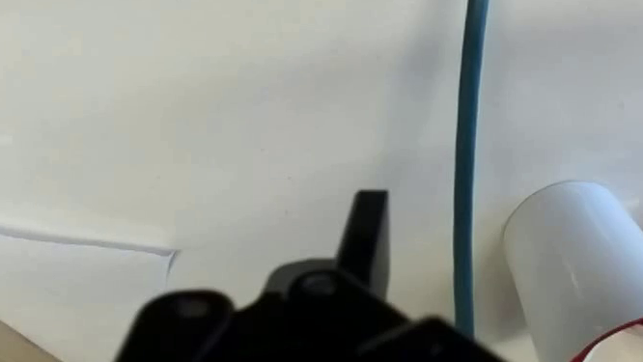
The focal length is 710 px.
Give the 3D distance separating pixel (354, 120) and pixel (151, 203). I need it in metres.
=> Estimated: 0.107 m.
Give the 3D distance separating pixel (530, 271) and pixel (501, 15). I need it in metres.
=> Estimated: 0.134 m.
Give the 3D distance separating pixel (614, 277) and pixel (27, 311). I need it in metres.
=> Estimated: 0.294 m.
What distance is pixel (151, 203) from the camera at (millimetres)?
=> It's 364 mm away.
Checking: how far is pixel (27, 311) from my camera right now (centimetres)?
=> That's 39.7 cm.
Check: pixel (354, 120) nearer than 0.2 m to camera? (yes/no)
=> no
